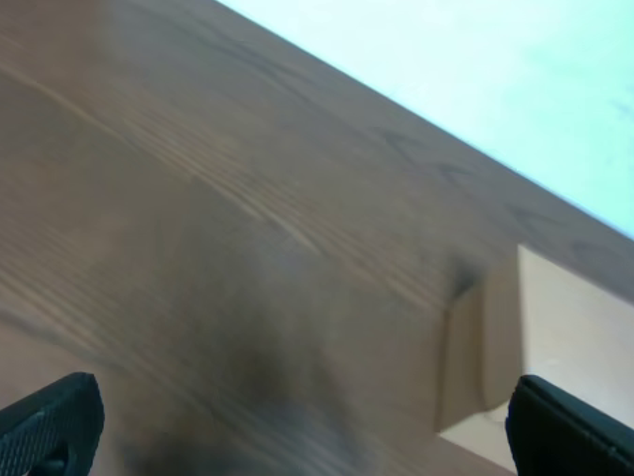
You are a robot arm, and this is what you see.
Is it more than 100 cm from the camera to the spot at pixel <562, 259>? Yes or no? No.
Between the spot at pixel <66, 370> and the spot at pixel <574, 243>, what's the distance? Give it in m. 0.601 m.
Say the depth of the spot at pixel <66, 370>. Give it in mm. 271 mm.
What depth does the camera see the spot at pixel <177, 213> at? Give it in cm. 38.0 cm.
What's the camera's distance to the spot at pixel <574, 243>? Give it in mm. 596 mm.
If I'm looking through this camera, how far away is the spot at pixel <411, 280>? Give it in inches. 17.1 in.
